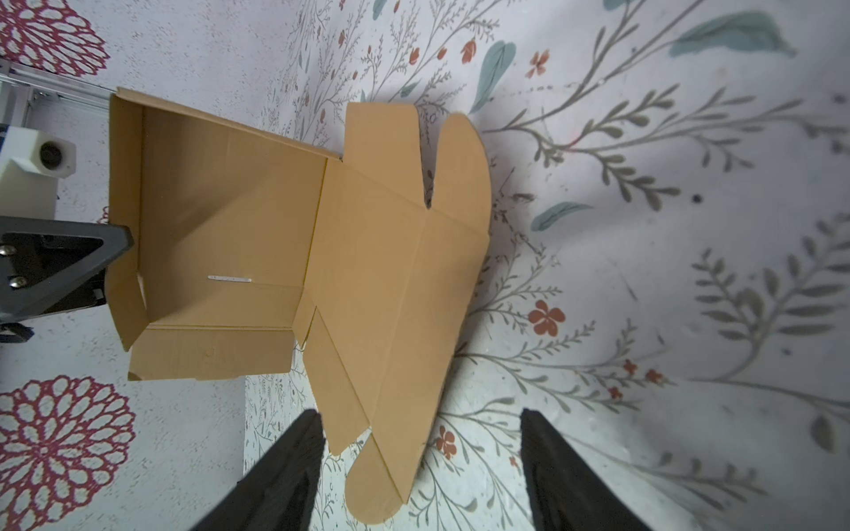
How big is the sideways gap from the hand to the cardboard at column 237, row 203, and which way in millimeters? Just the number. Positive means left. 179
Up or down from the gripper's aim in the wrist cam: how far to the cardboard at column 237, row 203 in millimeters? Just the number. Count up as positive. 6
tcp to the cardboard at column 237, row 203 along the approach axis, how far
(in millimeters) Just the number. 213
